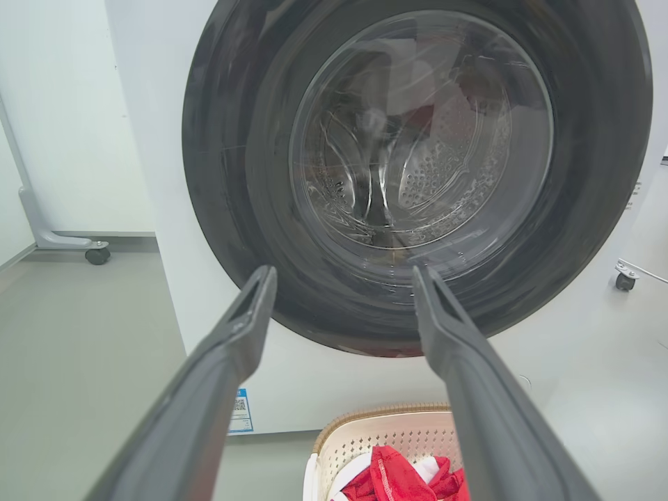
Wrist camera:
Operator: The point at (538, 345) is further than the point at (514, 52) by how much? No need to be exact. Write numbers in words.
Robot: seventeen centimetres
Operator: From this vantage point, how far off is the point at (101, 135)? No need to be exact. Write numbers in words.
Robot: one hundred six centimetres
Operator: Depth to the point at (541, 211), please. No need to be exact. Write numbers in words.
Robot: forty centimetres
Operator: How far back from the lens is the point at (629, 280)? No need to be exact. Write numbers in words.
Robot: one hundred four centimetres
Operator: Distance of the point at (318, 303) from the lens? No need to be exact. Write numbers in words.
Robot: forty-one centimetres
Operator: How far does the point at (191, 128) lie from the point of view of this shot? No need to be exact. Write numbers in words.
Robot: thirty-one centimetres
